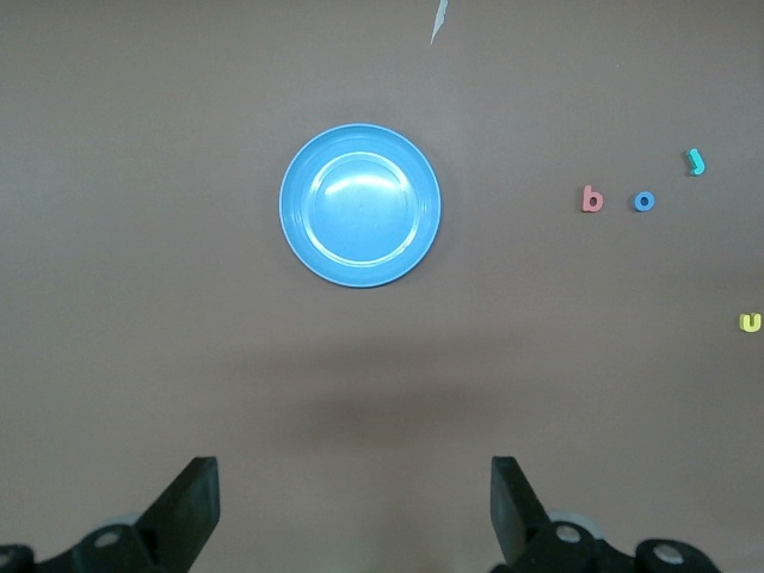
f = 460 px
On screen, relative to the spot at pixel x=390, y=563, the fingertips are higher.
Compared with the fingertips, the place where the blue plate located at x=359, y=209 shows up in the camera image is higher.
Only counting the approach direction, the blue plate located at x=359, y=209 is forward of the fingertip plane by 0.431 meters.
